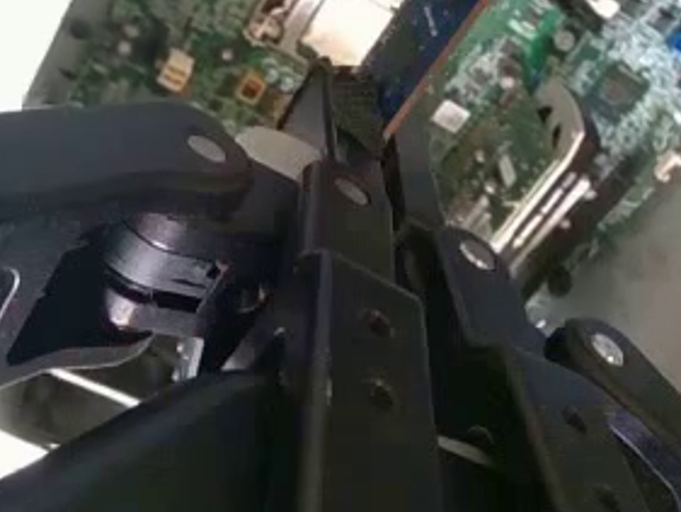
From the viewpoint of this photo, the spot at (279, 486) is 7.4 cm away.
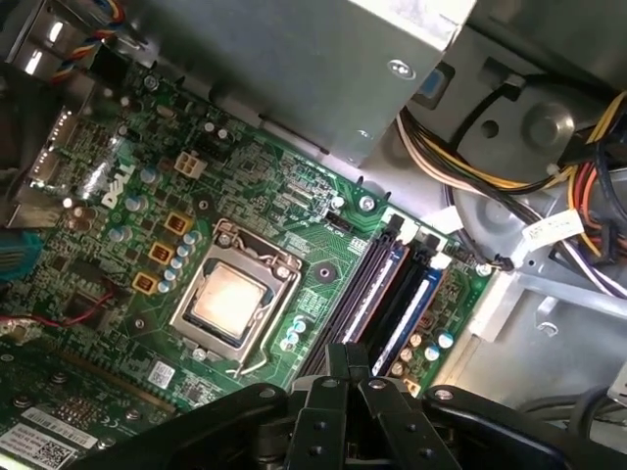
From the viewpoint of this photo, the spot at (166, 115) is 20.6 cm away.
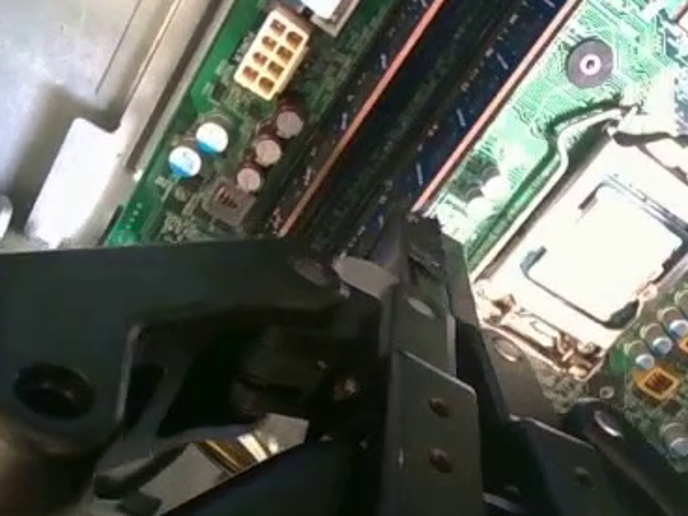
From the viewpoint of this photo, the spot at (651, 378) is 22.3 cm away.
